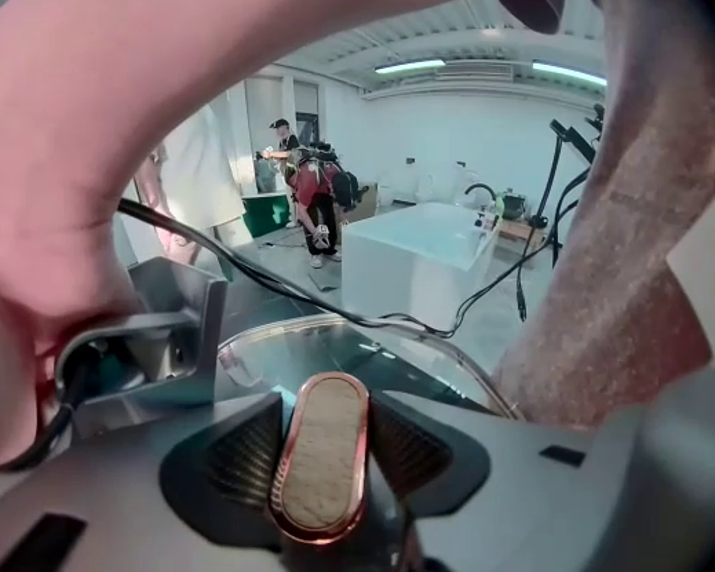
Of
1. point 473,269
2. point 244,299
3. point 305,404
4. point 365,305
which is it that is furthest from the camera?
point 365,305

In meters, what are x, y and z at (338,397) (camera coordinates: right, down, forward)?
(-0.008, 0.054, 0.092)

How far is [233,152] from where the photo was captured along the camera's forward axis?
8.384ft

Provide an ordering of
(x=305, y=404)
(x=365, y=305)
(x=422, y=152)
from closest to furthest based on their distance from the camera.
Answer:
(x=305, y=404), (x=365, y=305), (x=422, y=152)

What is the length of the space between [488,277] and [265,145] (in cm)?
380.3

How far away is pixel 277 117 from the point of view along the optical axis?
2897 mm

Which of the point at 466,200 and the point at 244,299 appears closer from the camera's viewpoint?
the point at 244,299

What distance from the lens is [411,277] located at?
0.992m

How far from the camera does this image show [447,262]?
2.773ft

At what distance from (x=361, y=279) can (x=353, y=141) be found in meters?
4.256

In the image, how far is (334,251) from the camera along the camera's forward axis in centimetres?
224.6

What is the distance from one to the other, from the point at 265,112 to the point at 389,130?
2374mm

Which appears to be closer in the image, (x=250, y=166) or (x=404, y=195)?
(x=250, y=166)

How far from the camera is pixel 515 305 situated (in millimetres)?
1608

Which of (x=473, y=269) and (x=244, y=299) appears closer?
(x=244, y=299)

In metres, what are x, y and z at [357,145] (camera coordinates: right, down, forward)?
(0.076, -3.064, 4.059)

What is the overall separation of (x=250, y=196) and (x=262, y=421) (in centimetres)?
299.6

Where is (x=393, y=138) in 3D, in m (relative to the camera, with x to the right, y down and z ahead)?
(0.782, -2.913, 3.657)

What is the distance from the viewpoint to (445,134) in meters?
3.164

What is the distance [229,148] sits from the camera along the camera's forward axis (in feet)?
8.115

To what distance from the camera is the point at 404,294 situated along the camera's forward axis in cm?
106.1

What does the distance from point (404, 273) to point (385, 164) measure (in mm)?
3783
